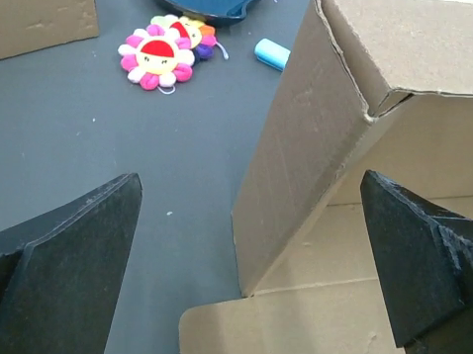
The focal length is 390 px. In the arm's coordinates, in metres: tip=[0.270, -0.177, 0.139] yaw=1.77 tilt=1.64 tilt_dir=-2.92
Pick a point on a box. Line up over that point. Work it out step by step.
Box: at (372, 91)
Spot straight below the gripper: (208, 302)
Offset right in the picture ≈ 0.027 m
Offset up in the picture ≈ 0.000 m
Picture right, in the arm's axes = (cos(yaw), sin(yaw)) = (cos(1.77), sin(1.77)) = (-0.198, 0.980)
Picture up, in the arm's axes = (-sin(yaw), cos(yaw)) = (-0.980, -0.198)
Move = offset right · picture right + offset up · picture up = 0.027 · (-0.198, 0.980) + 0.000 · (-0.980, -0.198) = (-0.005, 0.026) m
Target = tip + move = (0.270, -0.177) + (-0.005, 0.026) = (0.265, -0.151) m
Distance to move = √((-0.005)² + 0.026²) = 0.026 m
Lined up to begin with (within 0.02 m)? 0.026 ≥ 0.02, so no
